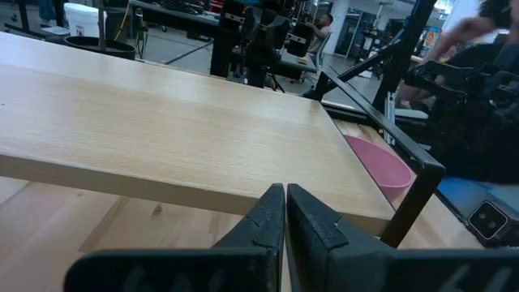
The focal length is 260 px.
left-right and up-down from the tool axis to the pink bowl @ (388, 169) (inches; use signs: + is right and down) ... +7, +5
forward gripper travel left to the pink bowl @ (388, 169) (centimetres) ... 28
